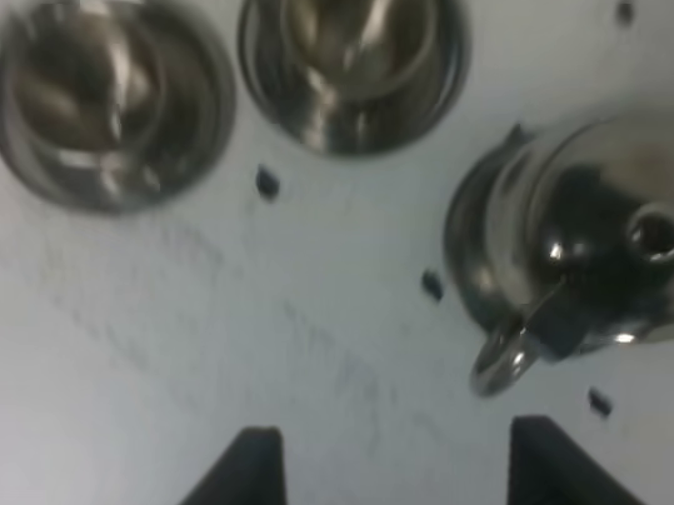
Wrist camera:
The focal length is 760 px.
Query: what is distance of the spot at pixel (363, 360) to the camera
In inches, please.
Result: 13
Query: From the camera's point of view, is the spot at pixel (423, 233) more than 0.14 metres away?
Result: Yes
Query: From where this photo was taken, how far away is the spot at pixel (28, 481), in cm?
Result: 32
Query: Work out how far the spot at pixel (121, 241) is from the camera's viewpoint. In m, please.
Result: 0.32
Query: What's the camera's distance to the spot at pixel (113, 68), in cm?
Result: 30
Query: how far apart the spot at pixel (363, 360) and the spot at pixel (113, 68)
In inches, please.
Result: 6
